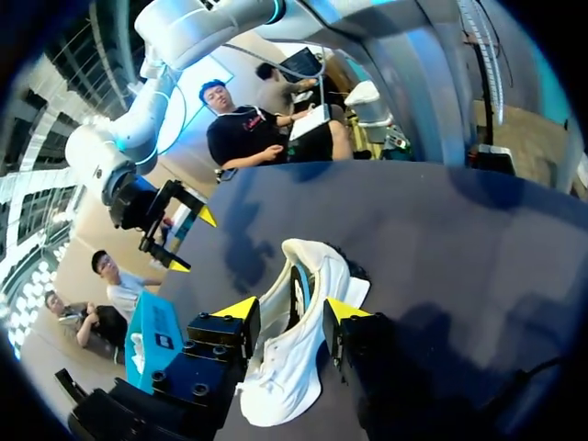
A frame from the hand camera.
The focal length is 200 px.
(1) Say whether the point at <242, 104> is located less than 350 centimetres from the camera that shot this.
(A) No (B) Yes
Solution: B
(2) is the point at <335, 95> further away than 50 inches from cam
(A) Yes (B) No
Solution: A
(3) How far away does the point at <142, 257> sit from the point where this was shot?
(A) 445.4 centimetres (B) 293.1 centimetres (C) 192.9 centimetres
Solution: C
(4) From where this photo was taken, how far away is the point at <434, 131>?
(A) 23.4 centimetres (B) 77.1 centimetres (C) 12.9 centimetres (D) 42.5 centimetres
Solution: D
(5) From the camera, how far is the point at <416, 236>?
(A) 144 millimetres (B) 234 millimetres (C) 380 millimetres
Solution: B
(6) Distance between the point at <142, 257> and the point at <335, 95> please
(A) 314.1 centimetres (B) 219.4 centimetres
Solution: A
